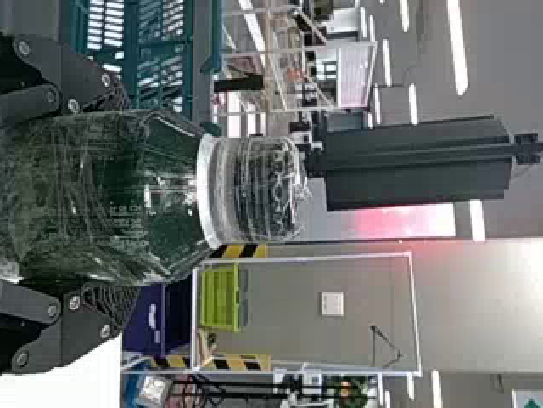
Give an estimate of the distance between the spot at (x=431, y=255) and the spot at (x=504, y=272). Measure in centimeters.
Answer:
It's about 37 cm.
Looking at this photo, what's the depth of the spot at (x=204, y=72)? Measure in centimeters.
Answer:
That's 54 cm.
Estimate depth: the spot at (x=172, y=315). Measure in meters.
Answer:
The spot at (x=172, y=315) sits about 1.96 m away.
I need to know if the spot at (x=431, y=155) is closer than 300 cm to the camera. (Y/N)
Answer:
Y
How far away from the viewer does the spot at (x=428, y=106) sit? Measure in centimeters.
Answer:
About 516 cm from the camera.
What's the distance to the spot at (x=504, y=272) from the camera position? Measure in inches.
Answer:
Approximately 76 in.
